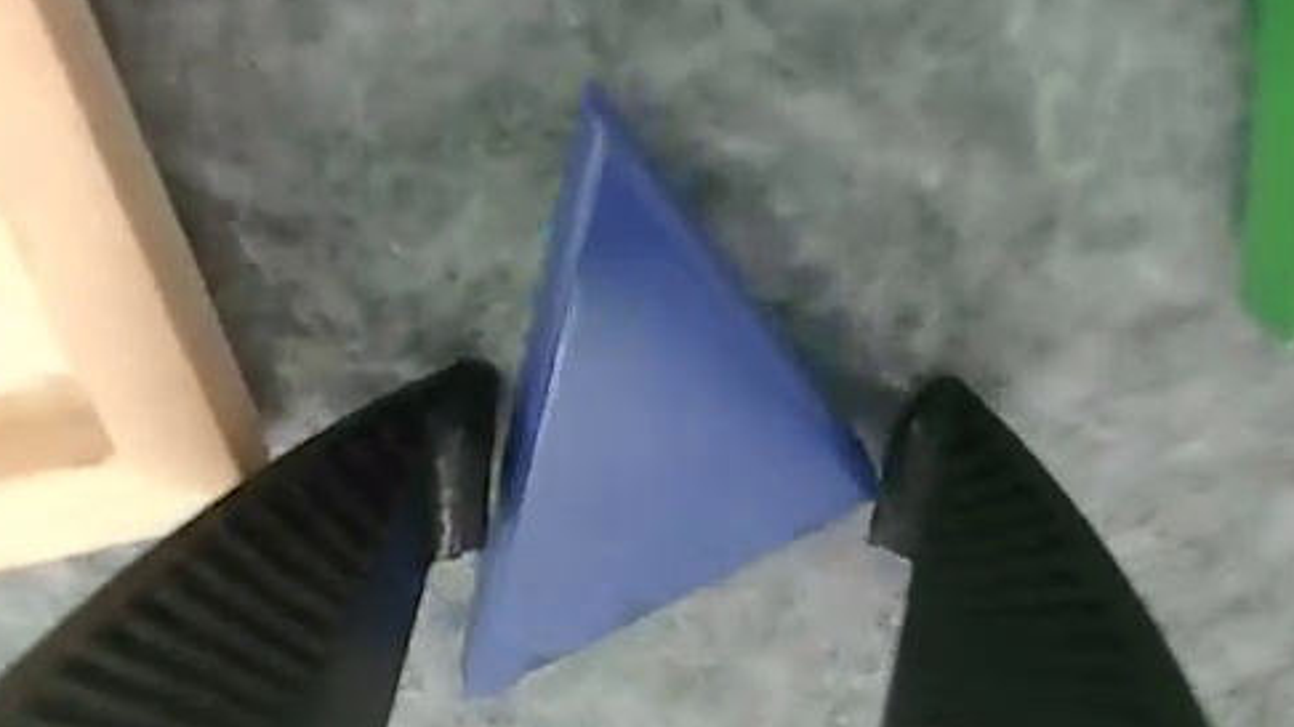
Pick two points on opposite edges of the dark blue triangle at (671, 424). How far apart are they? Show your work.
Actual size ≈ 3.5 cm
Endpoints: (517, 389), (875, 472)
Size in the image = sqrt((875 - 517)^2 + (472 - 389)^2) = 367 px
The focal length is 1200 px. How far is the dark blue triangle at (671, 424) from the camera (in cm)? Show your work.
Depth = focal length * actual size / size in the image = 1200 * 3.5 / 367 = 11.4 cm
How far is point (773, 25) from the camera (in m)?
0.096
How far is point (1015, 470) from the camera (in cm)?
10.2
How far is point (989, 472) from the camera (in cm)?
10.2
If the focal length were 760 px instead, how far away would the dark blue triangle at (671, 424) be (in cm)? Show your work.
Depth = focal length * actual size / size in the image = 760 * 3.5 / 367 = 7.2 cm
